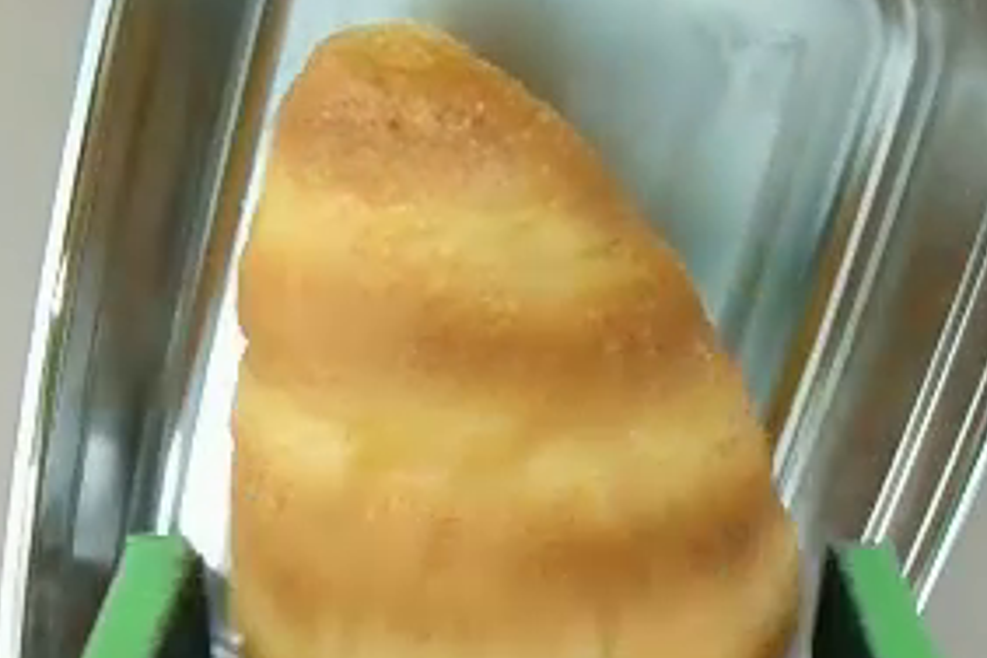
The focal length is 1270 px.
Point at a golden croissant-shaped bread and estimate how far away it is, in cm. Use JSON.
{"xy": [512, 554], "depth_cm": 11.4}
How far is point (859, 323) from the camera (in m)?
0.214
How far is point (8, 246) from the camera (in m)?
0.213
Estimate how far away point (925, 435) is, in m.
0.176
